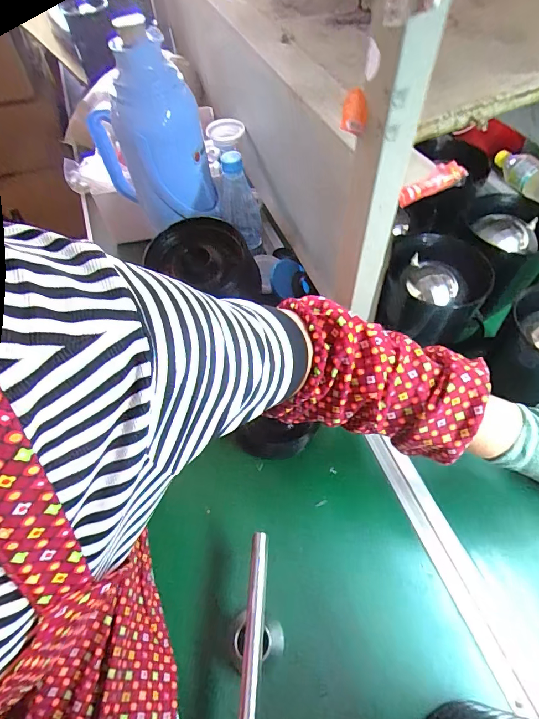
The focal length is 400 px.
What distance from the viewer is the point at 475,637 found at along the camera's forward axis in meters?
0.443

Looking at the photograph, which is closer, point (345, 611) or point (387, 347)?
point (387, 347)

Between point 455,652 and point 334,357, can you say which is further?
point 455,652

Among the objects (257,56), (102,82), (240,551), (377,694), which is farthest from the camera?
(102,82)

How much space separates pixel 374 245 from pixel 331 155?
157mm

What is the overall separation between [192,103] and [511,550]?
0.749 m

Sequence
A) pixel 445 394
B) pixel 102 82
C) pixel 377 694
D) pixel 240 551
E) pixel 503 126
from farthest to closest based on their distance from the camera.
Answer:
1. pixel 102 82
2. pixel 503 126
3. pixel 240 551
4. pixel 377 694
5. pixel 445 394

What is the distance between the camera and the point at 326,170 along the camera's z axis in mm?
516

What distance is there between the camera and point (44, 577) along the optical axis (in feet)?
0.754

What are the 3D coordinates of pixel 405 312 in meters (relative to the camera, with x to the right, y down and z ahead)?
(0.190, -0.066, 0.556)

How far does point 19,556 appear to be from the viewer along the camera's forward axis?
21.2 centimetres

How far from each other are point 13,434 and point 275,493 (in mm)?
408

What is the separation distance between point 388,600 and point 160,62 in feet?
2.381

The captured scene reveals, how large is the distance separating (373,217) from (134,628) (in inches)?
18.63

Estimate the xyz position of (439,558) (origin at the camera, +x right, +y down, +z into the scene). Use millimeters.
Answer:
(210, 245, 491)

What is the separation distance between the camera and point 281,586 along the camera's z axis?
1.575ft

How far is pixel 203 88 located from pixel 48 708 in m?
1.168

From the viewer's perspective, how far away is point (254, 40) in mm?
598

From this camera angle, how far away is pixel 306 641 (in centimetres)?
45.0

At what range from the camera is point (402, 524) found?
513 millimetres

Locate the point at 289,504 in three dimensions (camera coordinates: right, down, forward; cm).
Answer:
(2.6, 19.3, 53.1)

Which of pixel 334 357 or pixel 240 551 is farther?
pixel 240 551

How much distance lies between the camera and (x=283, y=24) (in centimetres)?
60.0
